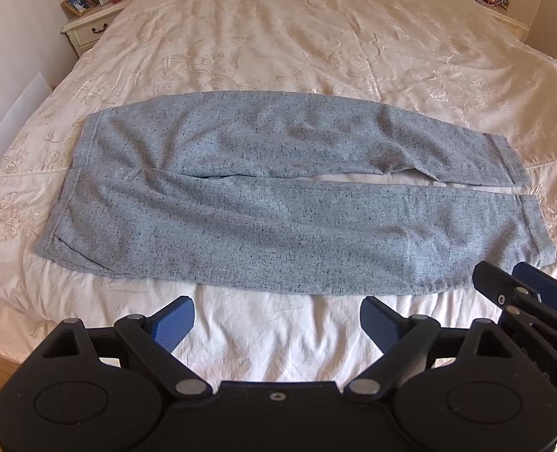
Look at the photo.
Q: Give me the depth of the point at (204, 191). I need it in millimeters.
A: 406mm
Q: The point at (174, 68): less than 1000mm from camera? Write 1 for yes and 0 for no.
A: 1
Q: How far back from the lens is the point at (296, 84)? I need it in millimeters.
A: 538mm
